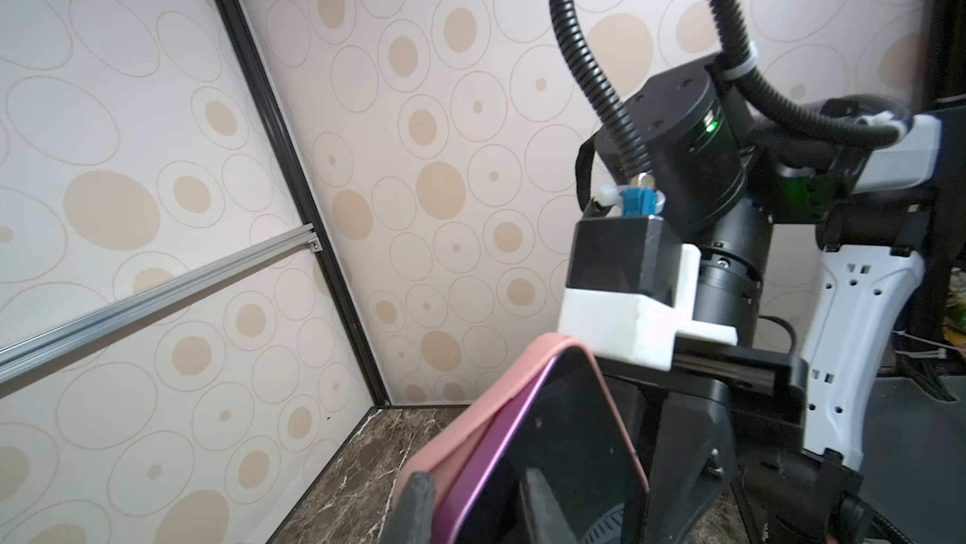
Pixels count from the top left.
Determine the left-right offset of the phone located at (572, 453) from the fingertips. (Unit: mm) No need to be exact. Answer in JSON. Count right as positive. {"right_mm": 31}
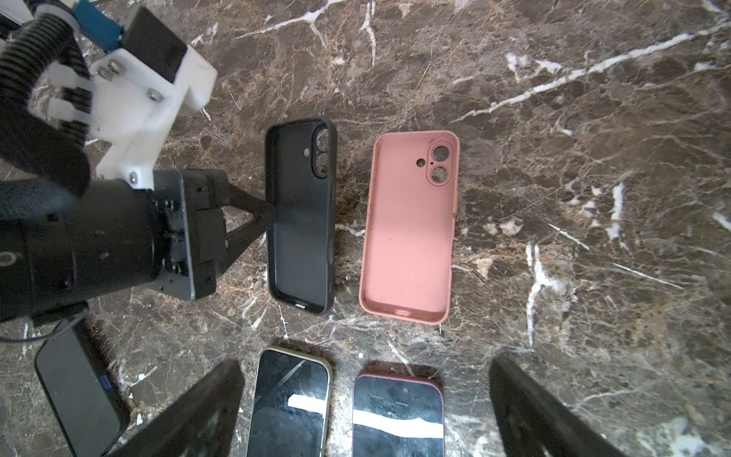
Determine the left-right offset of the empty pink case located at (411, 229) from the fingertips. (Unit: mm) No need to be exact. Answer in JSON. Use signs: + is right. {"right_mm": 42}
